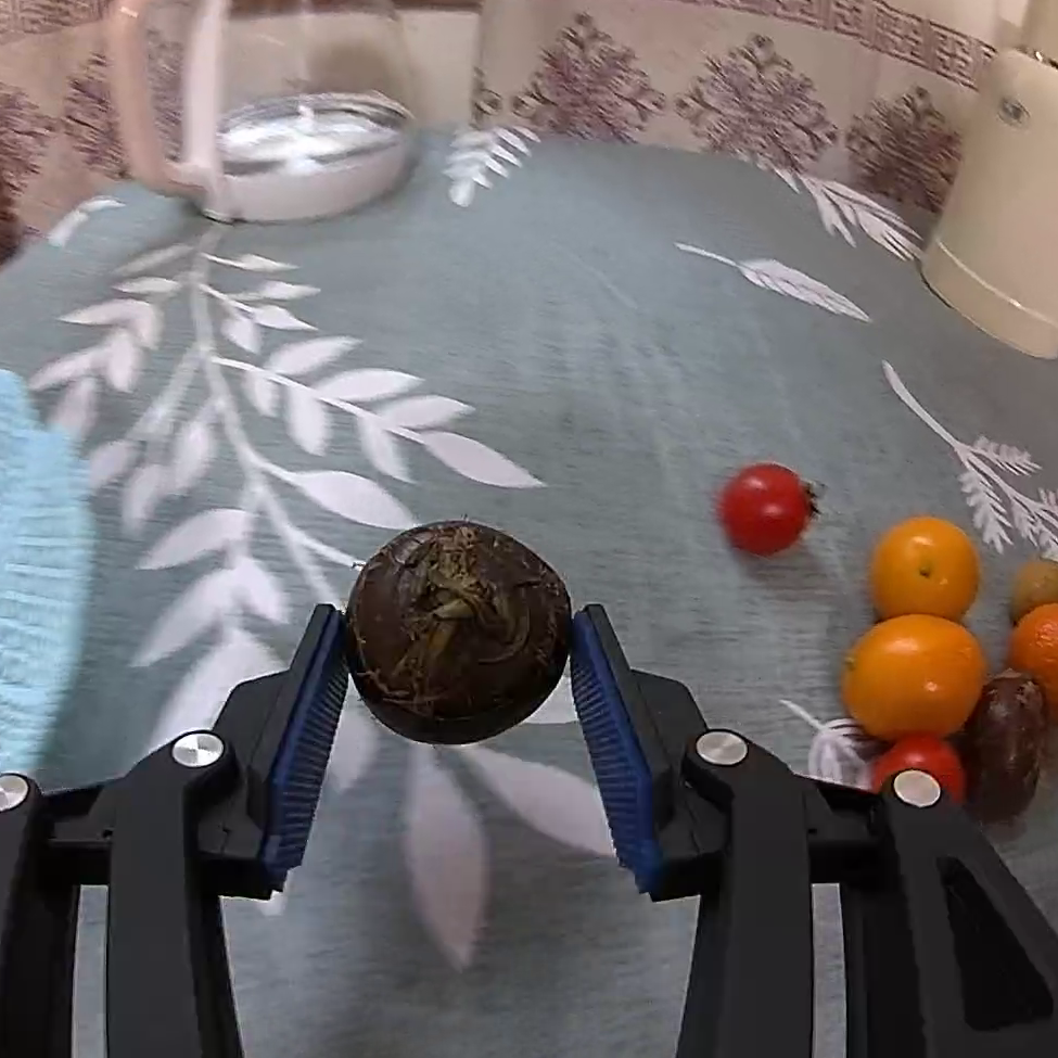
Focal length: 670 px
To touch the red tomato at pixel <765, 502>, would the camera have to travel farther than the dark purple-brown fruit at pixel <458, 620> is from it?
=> yes
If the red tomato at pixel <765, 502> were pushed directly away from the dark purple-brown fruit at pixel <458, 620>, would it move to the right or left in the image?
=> right
